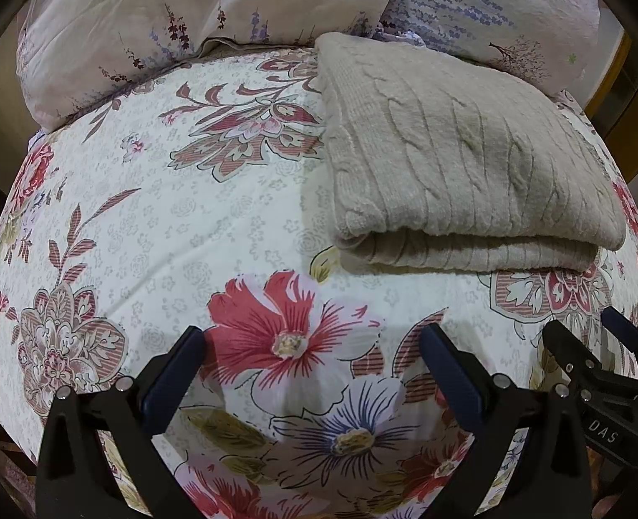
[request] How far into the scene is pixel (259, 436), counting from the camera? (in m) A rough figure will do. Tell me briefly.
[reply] Pixel (259, 436) sits about 0.08 m away.
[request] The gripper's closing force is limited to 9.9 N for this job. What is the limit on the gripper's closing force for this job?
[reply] The closing force is limited to 9.9 N.
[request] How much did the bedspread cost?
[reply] The photo can't tell us what the bedspread cost.
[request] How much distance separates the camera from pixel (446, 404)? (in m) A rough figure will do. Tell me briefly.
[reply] Its depth is about 0.09 m.
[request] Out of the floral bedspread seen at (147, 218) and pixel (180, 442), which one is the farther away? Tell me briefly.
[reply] The farther one is the floral bedspread seen at (147, 218).
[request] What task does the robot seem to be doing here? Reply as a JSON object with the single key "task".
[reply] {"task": "handling or tidying bedding on a bed"}
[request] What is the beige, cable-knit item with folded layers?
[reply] It looks like a folded knit blanket or throw.
